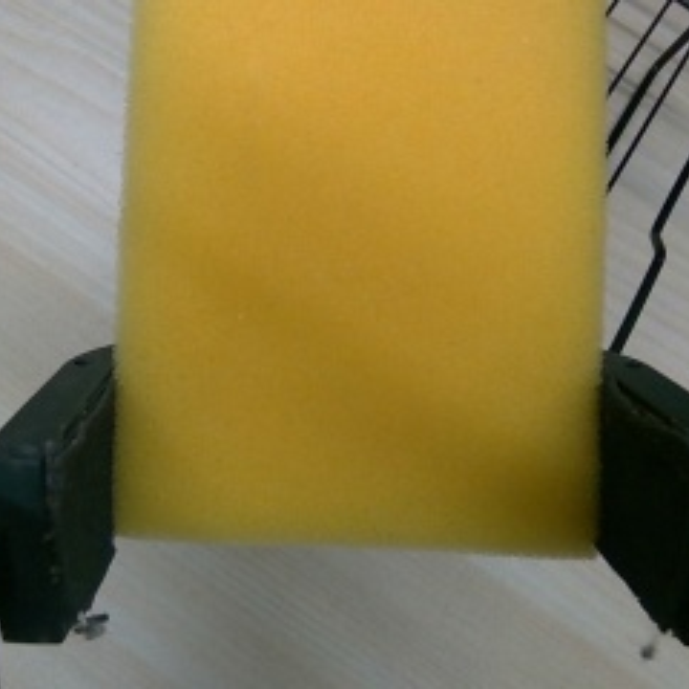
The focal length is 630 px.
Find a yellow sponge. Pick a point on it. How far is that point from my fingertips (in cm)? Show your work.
Where the fingertips would meet: at (344, 380), depth ≈ 11.2 cm
Yellow sponge: at (366, 193), depth ≈ 8.4 cm
Ahead = object depth − fingertip depth = 8.4 − 11.2 = -2.8 cm
Right of the fingertips ≈ 0.1 cm
Down from the fingertips ≈ -2.7 cm
Distance = √(ahead² + right² + down²) = √((-2.8)² + 0.1² + (-2.7)²) = 3.9 cm
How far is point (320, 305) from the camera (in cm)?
8.3
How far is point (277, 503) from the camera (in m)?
0.08
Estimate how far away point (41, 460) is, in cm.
6.5
